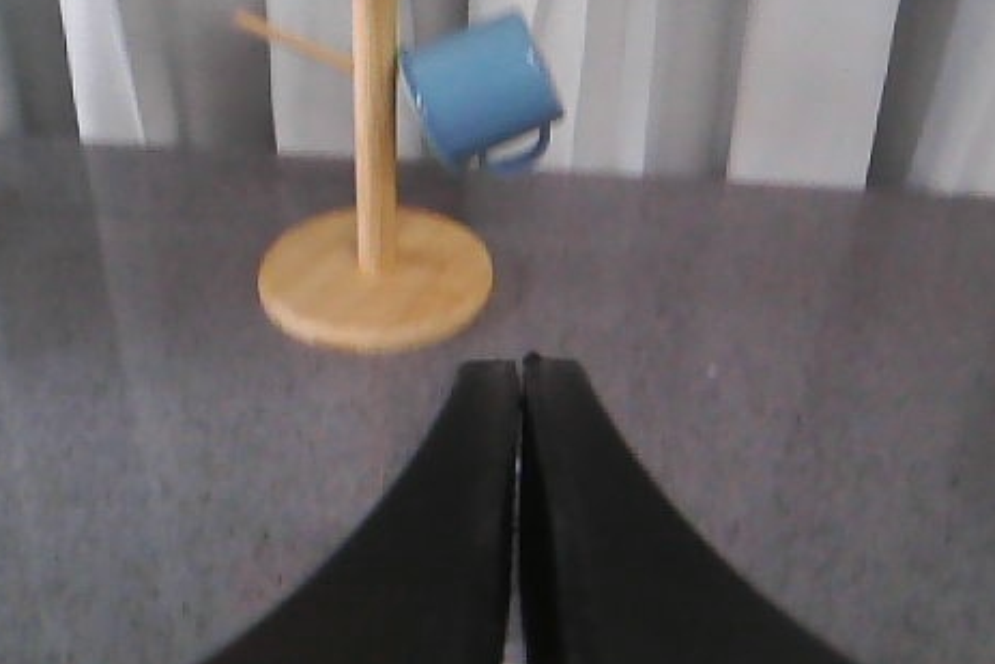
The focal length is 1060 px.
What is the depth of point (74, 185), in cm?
67.4
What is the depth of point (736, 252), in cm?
65.9
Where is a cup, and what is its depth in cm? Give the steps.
Location: (482, 89)
Opposite edges: (423, 125), (548, 79)
Apparent span = √((548 - 423)² + (125 - 79)²) = 133 px
Real span ≈ 6.7 cm
Distance = focal length × real span / apparent span = 1060 × 6.7 / 133 = 53.4 cm
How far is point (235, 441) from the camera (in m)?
0.497
